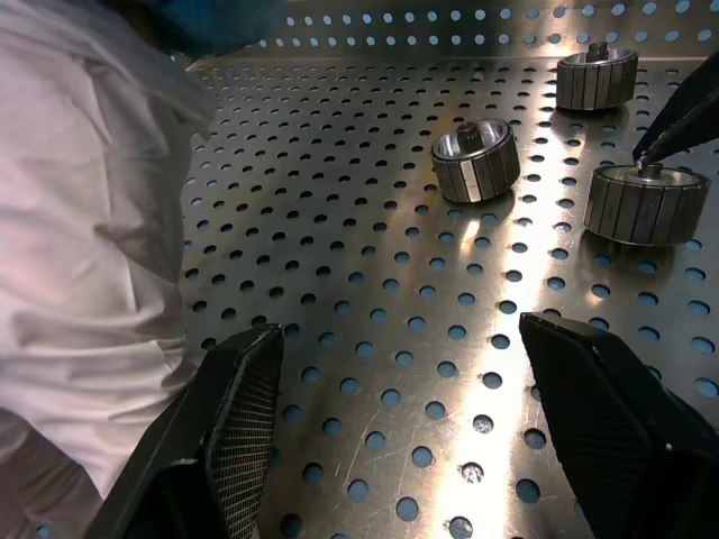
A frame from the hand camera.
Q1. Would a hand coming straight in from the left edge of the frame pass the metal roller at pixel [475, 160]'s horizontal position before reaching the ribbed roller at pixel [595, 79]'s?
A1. Yes.

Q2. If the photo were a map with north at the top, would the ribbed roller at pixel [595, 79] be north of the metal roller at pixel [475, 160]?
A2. Yes.

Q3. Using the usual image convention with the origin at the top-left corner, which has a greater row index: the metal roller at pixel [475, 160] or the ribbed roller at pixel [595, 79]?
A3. The metal roller.

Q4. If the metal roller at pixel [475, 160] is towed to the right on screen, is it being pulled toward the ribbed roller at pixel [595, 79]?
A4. Yes.

